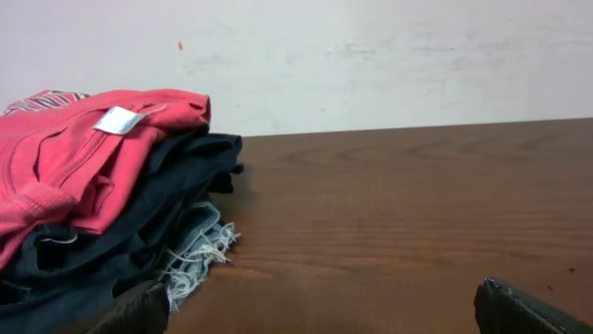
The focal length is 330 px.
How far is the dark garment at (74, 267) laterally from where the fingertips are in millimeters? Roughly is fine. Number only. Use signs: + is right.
-156
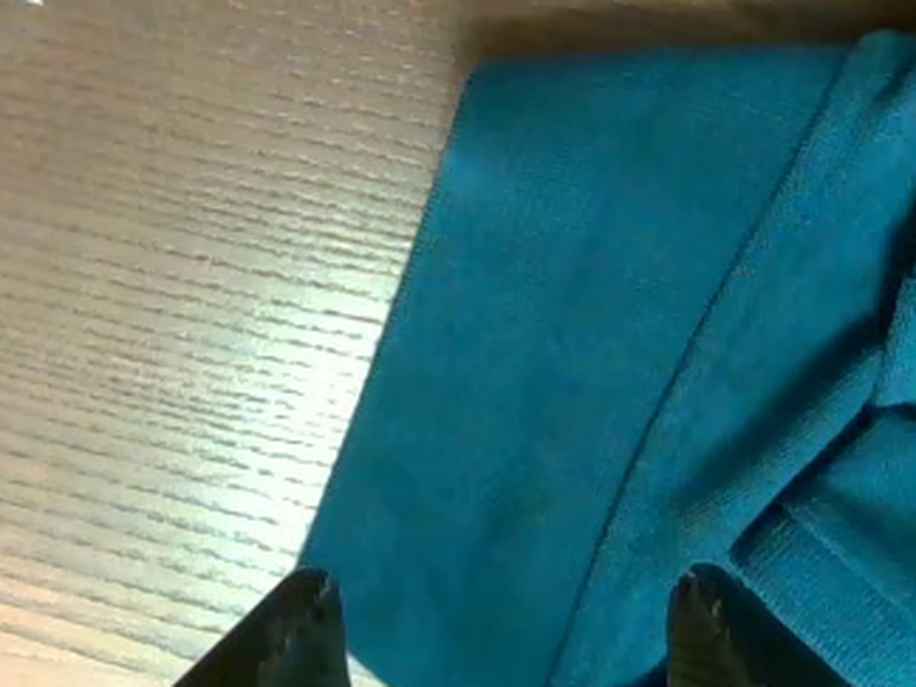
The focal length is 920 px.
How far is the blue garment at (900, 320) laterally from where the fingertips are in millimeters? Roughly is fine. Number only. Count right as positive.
84
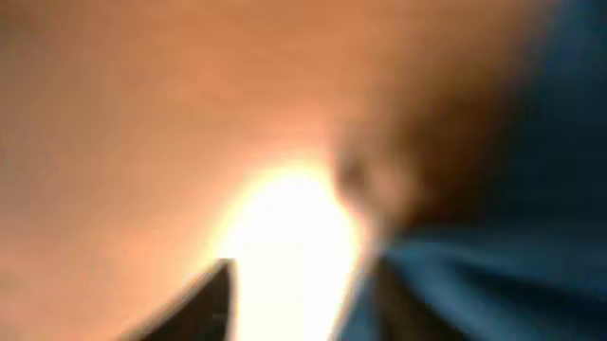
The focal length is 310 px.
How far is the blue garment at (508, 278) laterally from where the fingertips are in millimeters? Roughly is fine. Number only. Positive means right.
78
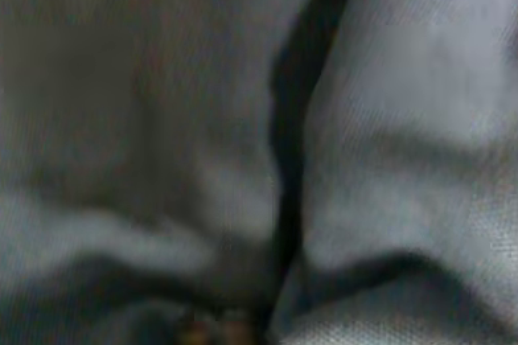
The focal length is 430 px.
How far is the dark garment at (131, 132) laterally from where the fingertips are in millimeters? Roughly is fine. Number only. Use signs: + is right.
-22
